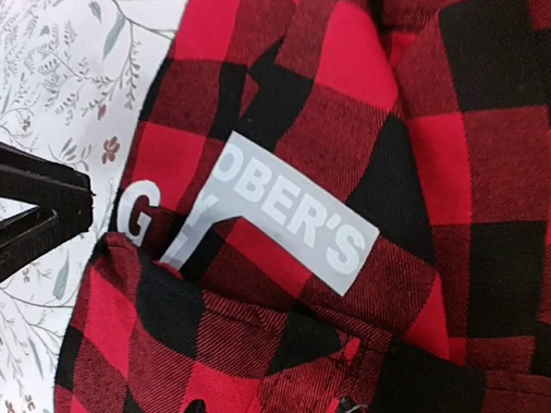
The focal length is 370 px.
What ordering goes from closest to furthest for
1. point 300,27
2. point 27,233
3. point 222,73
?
point 27,233 < point 300,27 < point 222,73

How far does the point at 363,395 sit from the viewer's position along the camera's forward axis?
0.352ft

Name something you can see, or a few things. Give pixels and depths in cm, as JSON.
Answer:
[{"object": "lettering", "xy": [285, 220], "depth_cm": 13.4}]

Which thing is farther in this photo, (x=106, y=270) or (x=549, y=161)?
(x=106, y=270)

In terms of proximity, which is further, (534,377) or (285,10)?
(285,10)

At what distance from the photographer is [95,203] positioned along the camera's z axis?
20.7 cm

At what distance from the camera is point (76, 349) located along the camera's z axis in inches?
6.42

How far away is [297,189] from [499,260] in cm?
7.6

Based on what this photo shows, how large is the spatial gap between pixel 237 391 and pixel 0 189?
0.360 ft

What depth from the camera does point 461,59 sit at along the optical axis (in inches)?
4.20

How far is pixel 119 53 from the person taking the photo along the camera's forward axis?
220 mm

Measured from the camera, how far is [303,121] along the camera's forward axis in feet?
0.462

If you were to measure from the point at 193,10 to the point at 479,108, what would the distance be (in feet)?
0.490

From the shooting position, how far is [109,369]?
0.153 meters

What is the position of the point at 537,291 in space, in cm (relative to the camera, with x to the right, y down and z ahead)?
(8.9, 2.8, 10.2)

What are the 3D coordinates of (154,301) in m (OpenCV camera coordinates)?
(-0.045, 0.035, 0.129)

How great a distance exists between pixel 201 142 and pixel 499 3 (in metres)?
0.134

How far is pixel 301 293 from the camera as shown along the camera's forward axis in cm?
12.5
